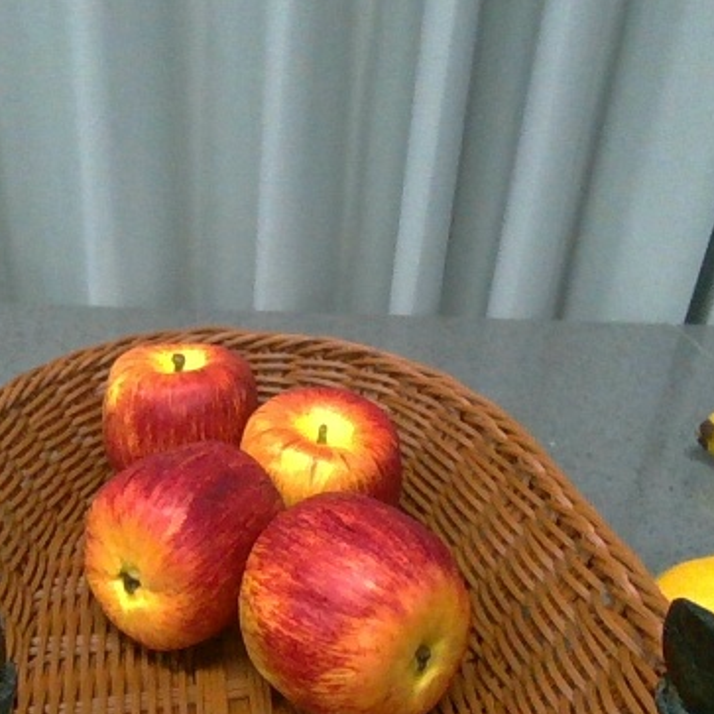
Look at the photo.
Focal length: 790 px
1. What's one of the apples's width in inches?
3in
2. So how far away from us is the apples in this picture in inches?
9in
